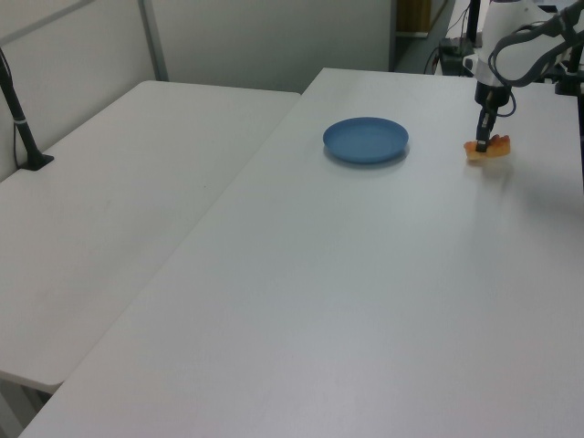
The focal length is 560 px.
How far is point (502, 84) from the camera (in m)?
1.197
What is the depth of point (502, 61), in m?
1.062
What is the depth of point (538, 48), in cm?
101.3
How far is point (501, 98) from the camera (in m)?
1.226
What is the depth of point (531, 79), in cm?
105.6
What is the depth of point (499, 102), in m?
1.233
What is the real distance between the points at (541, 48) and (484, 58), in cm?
18.2
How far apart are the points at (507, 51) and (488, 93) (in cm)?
18.3
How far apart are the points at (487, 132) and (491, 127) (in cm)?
3.8
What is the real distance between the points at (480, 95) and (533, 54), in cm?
22.3
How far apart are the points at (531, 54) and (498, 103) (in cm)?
21.7
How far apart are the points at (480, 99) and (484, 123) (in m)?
0.053
